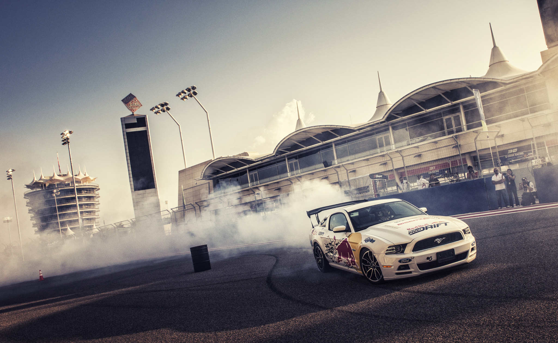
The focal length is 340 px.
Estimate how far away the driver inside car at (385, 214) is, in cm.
677.7
